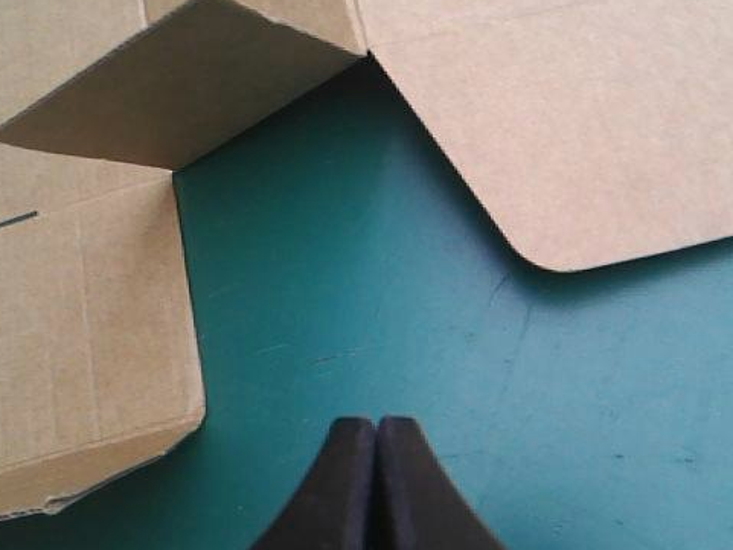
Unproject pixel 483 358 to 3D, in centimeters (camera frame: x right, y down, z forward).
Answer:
(3.7, 2.6, 23.7)

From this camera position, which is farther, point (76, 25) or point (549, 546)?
point (76, 25)

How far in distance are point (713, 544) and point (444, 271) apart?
110 millimetres

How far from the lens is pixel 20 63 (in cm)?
32.6

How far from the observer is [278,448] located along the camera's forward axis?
0.245 m

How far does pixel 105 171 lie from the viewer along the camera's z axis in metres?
0.295

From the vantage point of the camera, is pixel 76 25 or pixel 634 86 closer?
pixel 634 86

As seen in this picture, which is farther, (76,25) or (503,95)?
(76,25)

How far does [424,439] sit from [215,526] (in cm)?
15.5

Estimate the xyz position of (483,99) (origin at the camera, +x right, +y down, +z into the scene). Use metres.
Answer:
(0.038, -0.057, 0.245)

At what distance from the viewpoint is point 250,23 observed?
7.84 inches

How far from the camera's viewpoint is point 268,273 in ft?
0.870

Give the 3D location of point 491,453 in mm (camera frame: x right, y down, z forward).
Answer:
(38, 54, 228)

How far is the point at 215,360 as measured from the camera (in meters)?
0.260

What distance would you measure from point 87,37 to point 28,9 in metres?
0.037

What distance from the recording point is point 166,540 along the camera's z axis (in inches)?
9.69

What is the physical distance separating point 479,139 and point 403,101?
4.3 centimetres

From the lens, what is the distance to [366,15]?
10.32 inches

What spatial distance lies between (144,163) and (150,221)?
0.024 metres

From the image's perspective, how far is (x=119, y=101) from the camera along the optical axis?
0.219m
